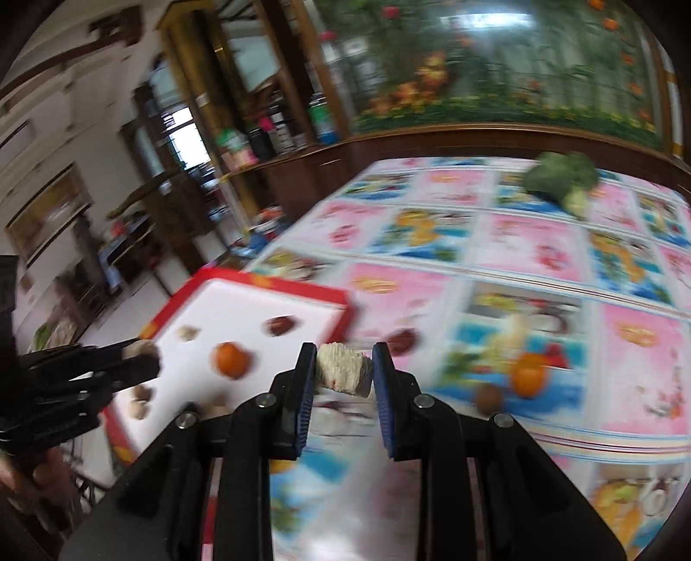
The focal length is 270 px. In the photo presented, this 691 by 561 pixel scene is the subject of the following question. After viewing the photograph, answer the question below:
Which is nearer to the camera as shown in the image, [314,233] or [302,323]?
[302,323]

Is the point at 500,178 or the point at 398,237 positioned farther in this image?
the point at 500,178

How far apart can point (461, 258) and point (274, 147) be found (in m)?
1.695

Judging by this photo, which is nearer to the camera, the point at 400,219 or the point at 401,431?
the point at 401,431

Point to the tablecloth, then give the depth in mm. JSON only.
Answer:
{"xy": [540, 259], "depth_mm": 231}

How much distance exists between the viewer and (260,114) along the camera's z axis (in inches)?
64.05

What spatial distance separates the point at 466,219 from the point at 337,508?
1.164 feet

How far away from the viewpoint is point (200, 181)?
10.990 feet

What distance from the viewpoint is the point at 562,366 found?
14.4 cm

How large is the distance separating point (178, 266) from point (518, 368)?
3440mm

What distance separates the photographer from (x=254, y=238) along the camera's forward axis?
1701 mm

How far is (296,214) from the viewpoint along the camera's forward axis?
5.705 feet

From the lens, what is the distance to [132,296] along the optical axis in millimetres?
2705

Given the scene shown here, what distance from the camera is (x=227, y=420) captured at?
6.6 cm

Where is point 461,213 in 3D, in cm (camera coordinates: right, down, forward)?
(17.1, -10.2, 34.7)

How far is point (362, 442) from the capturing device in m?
0.160

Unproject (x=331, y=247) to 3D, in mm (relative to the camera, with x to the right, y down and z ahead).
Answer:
(-16, -52, 374)

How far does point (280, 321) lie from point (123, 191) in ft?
16.820
